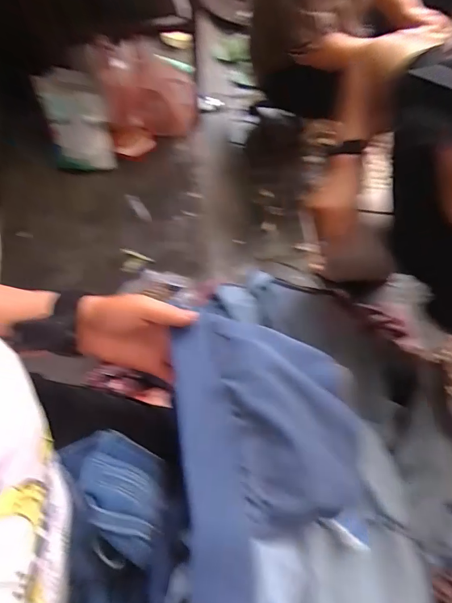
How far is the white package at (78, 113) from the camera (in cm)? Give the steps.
Edges: (59, 67), (93, 171)
Physical span ~ 29.4 cm
Apparent span = sqrt((93 - 59)**2 + (171 - 67)**2) = 109 px
Focal length ~ 390 px
Distance = focal length * physical span / apparent span = 390 * 29.4 / 109 = 105.2 cm
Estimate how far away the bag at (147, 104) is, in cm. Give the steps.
Edges: (99, 37), (138, 157)
Physical span ~ 34.6 cm
Apparent span = sqrt((138 - 99)**2 + (157 - 37)**2) = 126 px
Distance = focal length * physical span / apparent span = 390 * 34.6 / 126 = 107.1 cm
